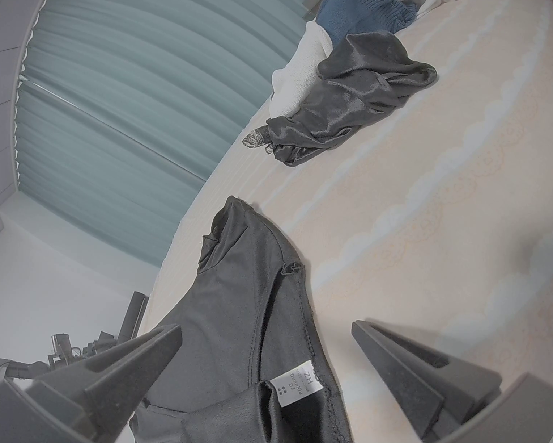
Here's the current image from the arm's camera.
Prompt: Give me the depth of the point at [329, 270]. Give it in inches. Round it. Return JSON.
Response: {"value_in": 5}

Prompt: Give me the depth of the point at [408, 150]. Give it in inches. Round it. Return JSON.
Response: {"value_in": 5}

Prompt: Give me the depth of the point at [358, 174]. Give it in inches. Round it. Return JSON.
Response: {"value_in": 6}

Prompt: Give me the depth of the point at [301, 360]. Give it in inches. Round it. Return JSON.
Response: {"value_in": 4}

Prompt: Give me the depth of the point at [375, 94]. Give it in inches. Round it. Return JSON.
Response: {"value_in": 6}

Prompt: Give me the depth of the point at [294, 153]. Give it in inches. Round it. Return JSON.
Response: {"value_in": 10}

